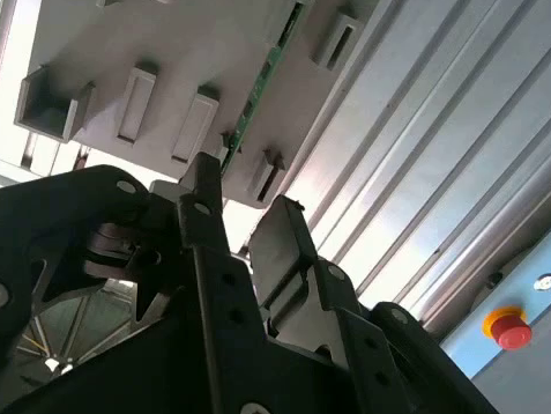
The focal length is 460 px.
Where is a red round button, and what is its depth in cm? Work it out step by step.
Position in the image: (506, 326)
Opposite edges: (498, 319), (524, 345)
Apparent span = √((524 - 498)² + (345 - 319)²) = 37 px
Physical span ≈ 3.0 cm
Depth = focal length × physical span / apparent span = 460 × 3.0 / 37 = 37.3 cm
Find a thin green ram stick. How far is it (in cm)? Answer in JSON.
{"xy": [260, 81], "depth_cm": 32.1}
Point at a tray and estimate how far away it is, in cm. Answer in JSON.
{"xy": [183, 20], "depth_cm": 30.6}
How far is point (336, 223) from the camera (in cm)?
39.5
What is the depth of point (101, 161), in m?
0.367
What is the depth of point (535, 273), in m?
0.371
